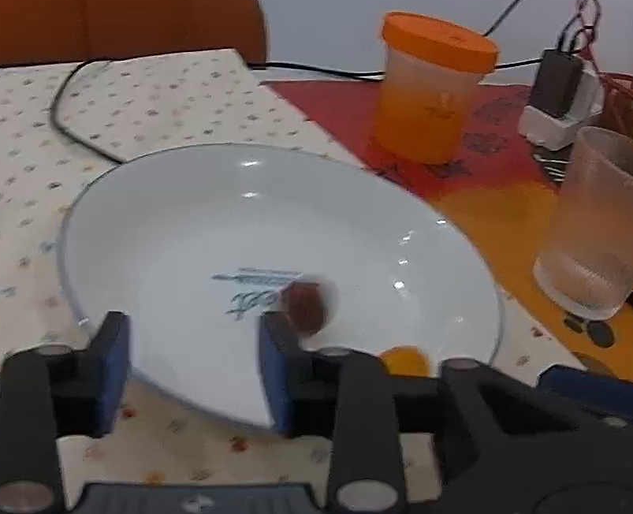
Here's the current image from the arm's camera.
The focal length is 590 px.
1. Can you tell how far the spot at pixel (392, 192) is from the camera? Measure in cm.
34.1 cm
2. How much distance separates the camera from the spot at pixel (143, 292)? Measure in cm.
26.4 cm
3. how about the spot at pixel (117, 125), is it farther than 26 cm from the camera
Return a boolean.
True
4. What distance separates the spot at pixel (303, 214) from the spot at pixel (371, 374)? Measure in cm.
24.5 cm
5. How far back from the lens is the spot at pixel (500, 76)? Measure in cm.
88.6 cm
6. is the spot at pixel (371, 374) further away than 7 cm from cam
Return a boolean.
True
